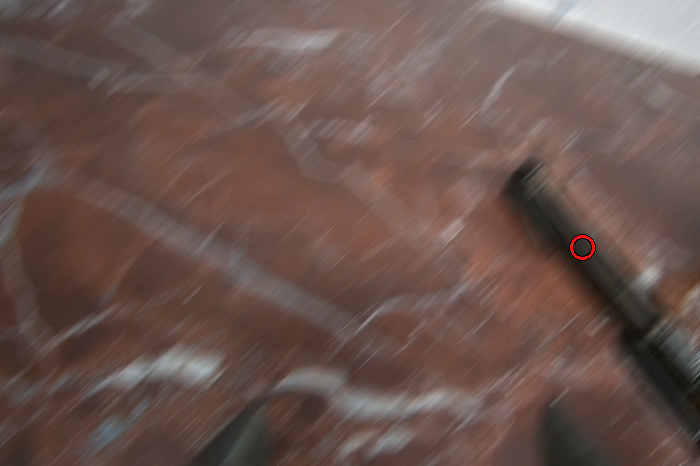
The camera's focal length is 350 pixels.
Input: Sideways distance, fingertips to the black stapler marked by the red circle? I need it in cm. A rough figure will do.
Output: 13 cm right
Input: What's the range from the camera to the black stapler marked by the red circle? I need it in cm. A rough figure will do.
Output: ~26 cm
